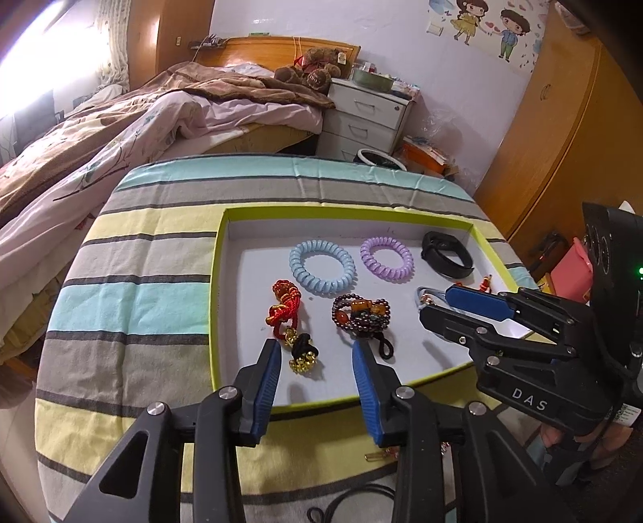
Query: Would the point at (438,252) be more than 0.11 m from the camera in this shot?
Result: yes
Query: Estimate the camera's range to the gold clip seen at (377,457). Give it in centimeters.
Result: I'd say 11.9 cm.
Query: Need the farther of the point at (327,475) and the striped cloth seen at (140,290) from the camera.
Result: The striped cloth seen at (140,290) is further away.
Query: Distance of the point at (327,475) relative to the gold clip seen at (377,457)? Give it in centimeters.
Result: roughly 3.3 cm
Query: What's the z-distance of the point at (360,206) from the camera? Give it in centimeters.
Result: Close to 27.7 cm.
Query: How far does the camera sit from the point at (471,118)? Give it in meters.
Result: It's about 1.060 m away.
